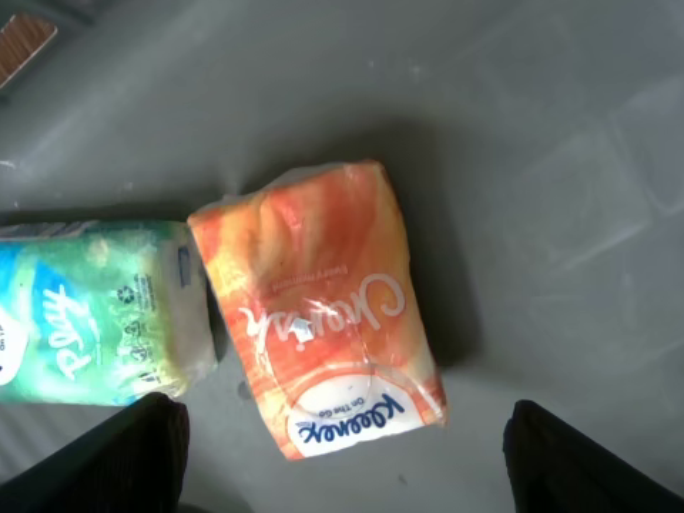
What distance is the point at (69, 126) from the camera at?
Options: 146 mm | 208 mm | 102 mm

146 mm

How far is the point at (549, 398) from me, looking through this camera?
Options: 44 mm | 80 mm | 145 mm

145 mm

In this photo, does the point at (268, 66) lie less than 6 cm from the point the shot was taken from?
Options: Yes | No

No

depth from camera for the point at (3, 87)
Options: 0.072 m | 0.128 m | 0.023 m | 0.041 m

0.128 m

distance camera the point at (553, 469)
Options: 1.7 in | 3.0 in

3.0 in

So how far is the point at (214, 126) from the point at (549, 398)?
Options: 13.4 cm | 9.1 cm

13.4 cm

